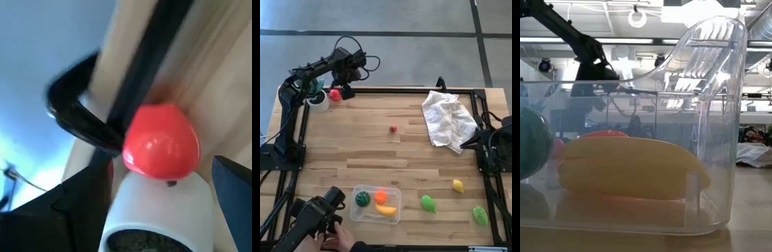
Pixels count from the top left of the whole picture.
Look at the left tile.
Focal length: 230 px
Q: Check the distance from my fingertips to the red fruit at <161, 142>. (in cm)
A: 4.6
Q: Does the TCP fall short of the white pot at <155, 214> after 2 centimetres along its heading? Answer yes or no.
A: Yes.
